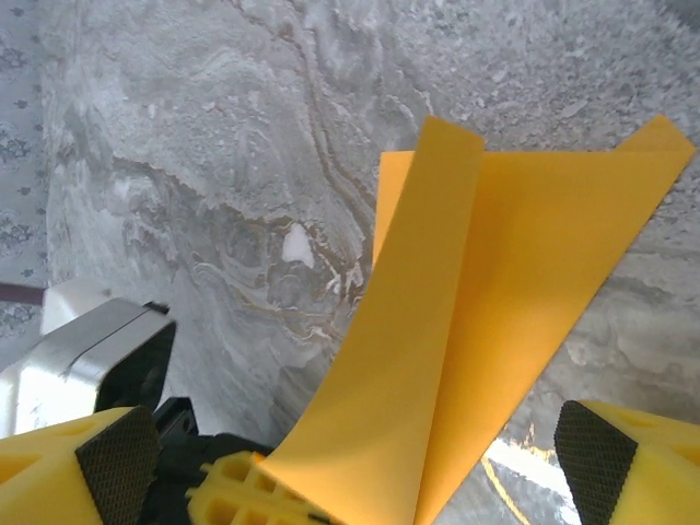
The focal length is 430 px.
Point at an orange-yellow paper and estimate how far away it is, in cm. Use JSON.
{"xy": [552, 219], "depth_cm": 10.6}
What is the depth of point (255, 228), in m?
0.20
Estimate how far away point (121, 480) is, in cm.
8.1
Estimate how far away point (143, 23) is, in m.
0.29
